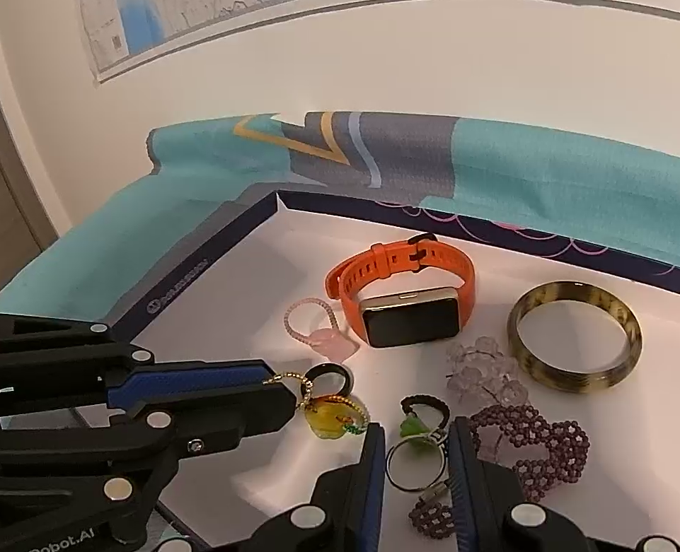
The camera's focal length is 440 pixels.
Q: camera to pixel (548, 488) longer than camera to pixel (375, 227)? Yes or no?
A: no
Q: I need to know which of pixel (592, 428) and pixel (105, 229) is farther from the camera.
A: pixel (105, 229)
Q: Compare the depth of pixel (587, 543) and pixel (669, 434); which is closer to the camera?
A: pixel (587, 543)
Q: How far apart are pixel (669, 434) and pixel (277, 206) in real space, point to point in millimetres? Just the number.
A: 259
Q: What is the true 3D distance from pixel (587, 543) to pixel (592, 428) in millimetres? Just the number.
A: 94
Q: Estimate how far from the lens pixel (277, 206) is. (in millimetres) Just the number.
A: 289
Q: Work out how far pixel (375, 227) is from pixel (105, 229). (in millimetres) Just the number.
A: 315
